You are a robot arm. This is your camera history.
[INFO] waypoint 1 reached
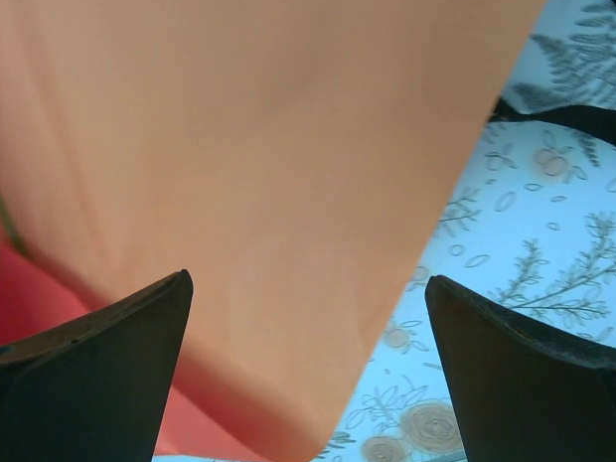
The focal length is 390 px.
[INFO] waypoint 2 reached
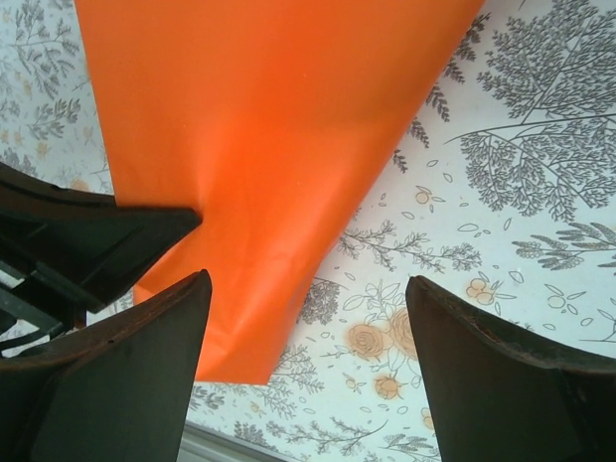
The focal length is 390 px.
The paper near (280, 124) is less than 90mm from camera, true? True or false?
false

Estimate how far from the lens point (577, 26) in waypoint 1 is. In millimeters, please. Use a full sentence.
The distance between the lens and point (577, 26) in waypoint 1 is 150mm.

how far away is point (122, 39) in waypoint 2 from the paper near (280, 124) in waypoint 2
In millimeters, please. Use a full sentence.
The straight-line distance between the paper near (280, 124) in waypoint 2 and point (122, 39) in waypoint 2 is 88mm.

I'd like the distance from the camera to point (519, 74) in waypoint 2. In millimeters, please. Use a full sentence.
The camera sees point (519, 74) in waypoint 2 at a depth of 195mm.

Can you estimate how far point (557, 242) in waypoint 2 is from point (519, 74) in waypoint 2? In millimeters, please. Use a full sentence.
Measured point to point, point (519, 74) in waypoint 2 and point (557, 242) in waypoint 2 are 91mm apart.

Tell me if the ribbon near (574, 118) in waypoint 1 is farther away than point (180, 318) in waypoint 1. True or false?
true

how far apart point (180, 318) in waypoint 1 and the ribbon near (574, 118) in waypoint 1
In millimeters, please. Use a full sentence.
From point (180, 318) in waypoint 1 to the ribbon near (574, 118) in waypoint 1 it is 175mm.

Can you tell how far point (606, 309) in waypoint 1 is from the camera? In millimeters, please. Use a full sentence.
As far as I can tell, point (606, 309) in waypoint 1 is 182mm from the camera.

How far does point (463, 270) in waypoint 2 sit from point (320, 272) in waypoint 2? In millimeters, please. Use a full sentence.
In the real scene, point (320, 272) in waypoint 2 and point (463, 270) in waypoint 2 are separated by 101mm, point to point.

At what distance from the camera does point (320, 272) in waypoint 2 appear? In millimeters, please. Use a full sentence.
Seen from the camera, point (320, 272) in waypoint 2 lies at a depth of 289mm.

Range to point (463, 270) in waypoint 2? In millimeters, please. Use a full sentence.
Point (463, 270) in waypoint 2 has a depth from the camera of 237mm.

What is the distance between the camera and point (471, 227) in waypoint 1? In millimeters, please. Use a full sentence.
Relative to the camera, point (471, 227) in waypoint 1 sits at a depth of 187mm.

